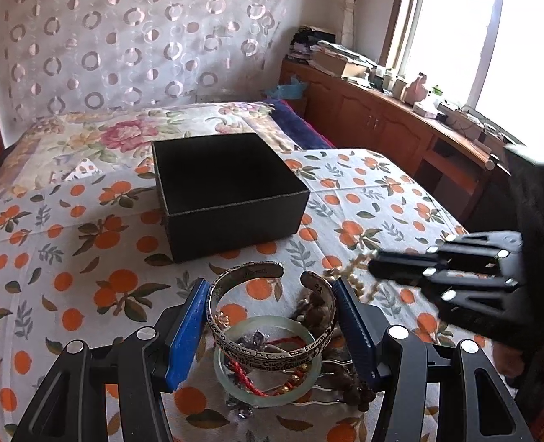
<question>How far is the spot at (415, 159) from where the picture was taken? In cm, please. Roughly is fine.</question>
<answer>123 centimetres</answer>
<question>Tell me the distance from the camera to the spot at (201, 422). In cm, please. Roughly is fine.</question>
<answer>12 centimetres</answer>
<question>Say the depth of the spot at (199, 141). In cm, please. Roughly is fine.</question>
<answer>28 centimetres</answer>
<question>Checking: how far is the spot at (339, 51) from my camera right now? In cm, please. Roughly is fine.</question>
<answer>149 centimetres</answer>
